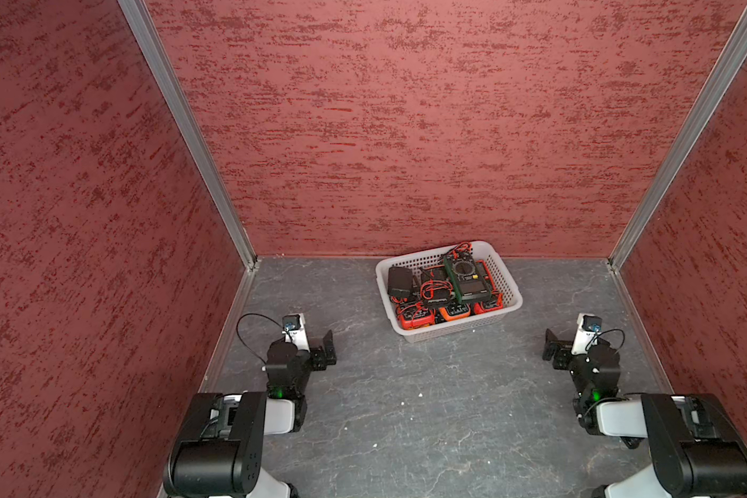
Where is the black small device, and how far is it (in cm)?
(399, 281), 106.1 cm
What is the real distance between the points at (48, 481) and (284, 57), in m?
0.868
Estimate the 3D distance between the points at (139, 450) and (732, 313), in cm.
127.1
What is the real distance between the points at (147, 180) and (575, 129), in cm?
96.9
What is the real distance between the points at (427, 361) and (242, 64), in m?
0.799
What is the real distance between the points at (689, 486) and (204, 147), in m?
1.154
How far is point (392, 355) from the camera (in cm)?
101.8
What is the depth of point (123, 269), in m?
0.735
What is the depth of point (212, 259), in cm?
105.7
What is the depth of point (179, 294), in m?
0.905
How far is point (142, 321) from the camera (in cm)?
78.5
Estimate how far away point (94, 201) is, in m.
0.672
